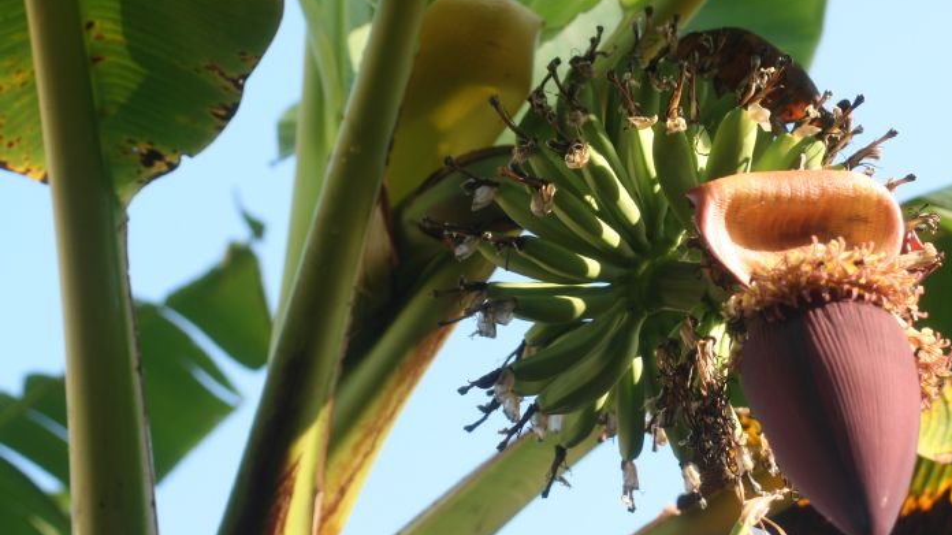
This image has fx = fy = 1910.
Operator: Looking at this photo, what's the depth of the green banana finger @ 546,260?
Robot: 1.33 metres.
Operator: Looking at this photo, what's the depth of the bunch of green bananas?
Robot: 1.34 metres.
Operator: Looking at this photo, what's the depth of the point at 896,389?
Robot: 1.08 metres.
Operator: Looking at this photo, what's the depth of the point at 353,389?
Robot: 1.42 metres.
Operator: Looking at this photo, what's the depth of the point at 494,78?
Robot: 1.61 metres.
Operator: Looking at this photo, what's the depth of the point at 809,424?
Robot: 1.07 metres.
